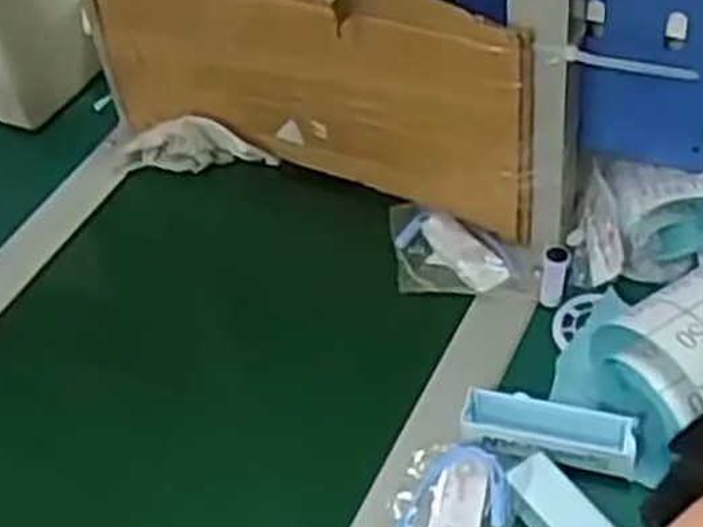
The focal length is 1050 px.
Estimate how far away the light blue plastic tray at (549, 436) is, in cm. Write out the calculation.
Endpoints: (462, 412), (637, 450)
Real size ~ 10.4 cm
Apparent size = sqrt((637 - 462)**2 + (450 - 412)**2) = 179 px
Depth = focal length * real size / apparent size = 1050 * 10.4 / 179 = 61.0 cm
